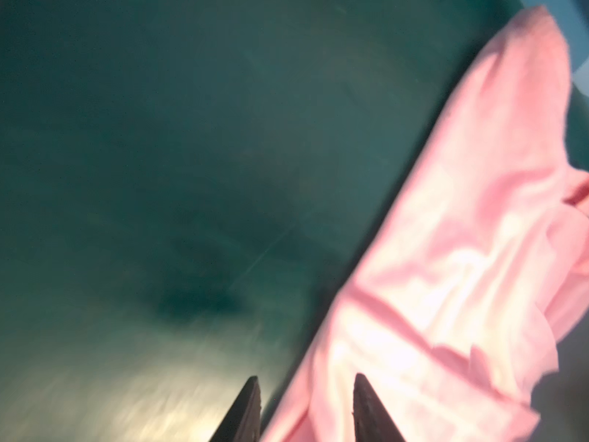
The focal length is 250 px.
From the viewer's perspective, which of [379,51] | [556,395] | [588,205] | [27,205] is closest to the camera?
[27,205]

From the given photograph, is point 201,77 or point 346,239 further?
point 346,239

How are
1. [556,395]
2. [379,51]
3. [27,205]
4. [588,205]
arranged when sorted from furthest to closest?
[556,395], [588,205], [379,51], [27,205]

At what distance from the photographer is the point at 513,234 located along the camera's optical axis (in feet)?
0.52

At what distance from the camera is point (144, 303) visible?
4.18 inches

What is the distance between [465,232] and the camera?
0.511 feet

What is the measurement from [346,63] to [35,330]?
0.552ft

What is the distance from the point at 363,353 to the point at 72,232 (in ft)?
0.48

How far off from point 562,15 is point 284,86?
217mm

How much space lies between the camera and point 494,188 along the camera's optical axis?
157 mm

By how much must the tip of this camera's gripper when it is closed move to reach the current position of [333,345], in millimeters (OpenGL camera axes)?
(17, -10, -39)

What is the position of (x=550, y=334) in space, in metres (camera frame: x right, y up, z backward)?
(0.229, -0.095, -0.204)

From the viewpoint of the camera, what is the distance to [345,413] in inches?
5.30

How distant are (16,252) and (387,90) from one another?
173 millimetres

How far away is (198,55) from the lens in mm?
104

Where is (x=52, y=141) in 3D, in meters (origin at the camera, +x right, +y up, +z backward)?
(-0.085, 0.026, -0.092)

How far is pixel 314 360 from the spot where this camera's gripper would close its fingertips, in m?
0.04

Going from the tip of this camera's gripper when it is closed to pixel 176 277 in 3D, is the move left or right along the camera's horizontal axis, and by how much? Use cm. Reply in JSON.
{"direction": "left", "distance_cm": 5.5}

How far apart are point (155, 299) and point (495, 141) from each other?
0.690 ft

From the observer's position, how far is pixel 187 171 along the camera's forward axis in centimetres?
10.7

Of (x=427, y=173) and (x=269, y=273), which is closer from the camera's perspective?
(x=269, y=273)

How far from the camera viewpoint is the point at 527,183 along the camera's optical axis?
0.15m

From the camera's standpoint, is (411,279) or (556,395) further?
(556,395)

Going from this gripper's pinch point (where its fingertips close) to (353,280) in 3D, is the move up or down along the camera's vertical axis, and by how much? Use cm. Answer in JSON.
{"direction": "up", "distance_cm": 2.1}

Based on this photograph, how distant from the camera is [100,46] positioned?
94 millimetres

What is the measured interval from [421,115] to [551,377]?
0.28 meters

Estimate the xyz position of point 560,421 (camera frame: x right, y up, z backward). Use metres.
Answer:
(0.284, -0.200, -0.241)
